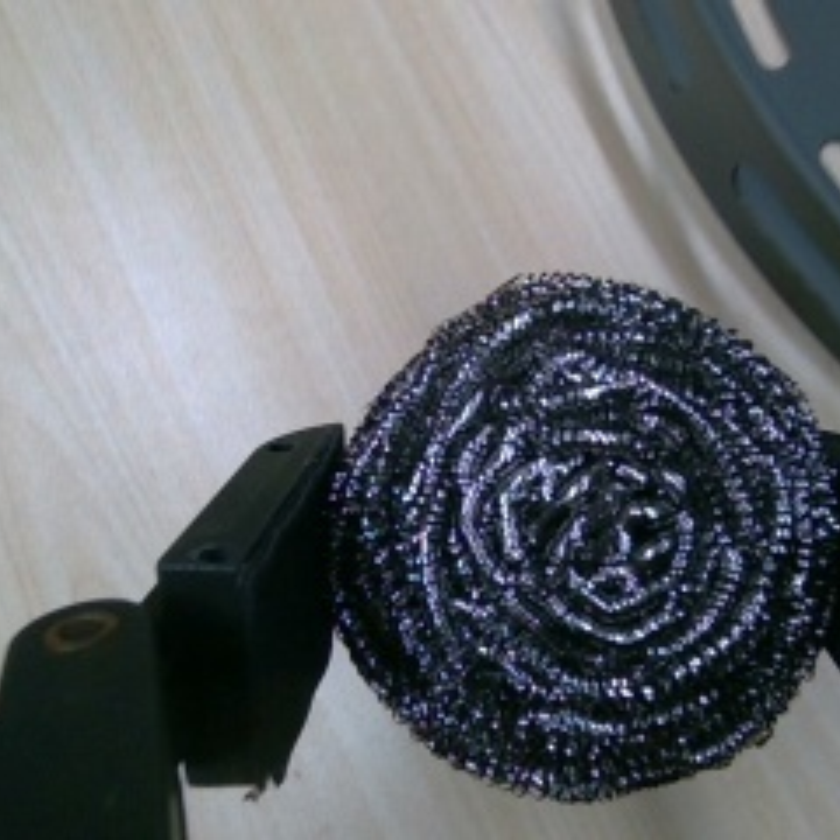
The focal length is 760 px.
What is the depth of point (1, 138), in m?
0.179
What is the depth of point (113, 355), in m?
0.175
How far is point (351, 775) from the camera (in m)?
0.167
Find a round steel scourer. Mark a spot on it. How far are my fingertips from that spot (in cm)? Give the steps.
Where the fingertips would meet: pixel (555, 463), depth ≈ 11.2 cm
Round steel scourer: pixel (586, 526), depth ≈ 6.8 cm
Ahead = object depth - fingertip depth = 6.8 - 11.2 = -4.4 cm
Right of the fingertips ≈ -0.1 cm
Down from the fingertips ≈ 0.3 cm
Total distance = √(ahead² + right² + down²) = √((-4.4)² + (-0.1)² + 0.3²) = 4.4 cm
